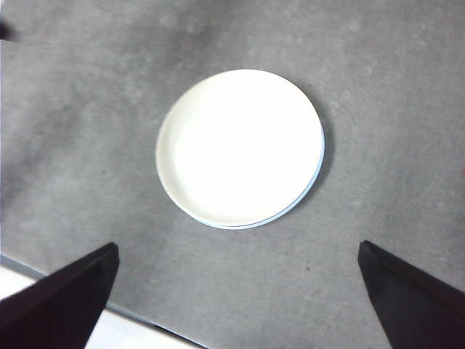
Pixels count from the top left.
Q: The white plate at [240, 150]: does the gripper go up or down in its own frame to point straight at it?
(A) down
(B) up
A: (A) down
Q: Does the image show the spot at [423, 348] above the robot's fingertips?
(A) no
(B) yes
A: (A) no
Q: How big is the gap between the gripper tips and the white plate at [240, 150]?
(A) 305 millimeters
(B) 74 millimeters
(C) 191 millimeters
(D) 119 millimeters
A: (A) 305 millimeters
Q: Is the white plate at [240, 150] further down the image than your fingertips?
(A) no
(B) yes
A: (A) no
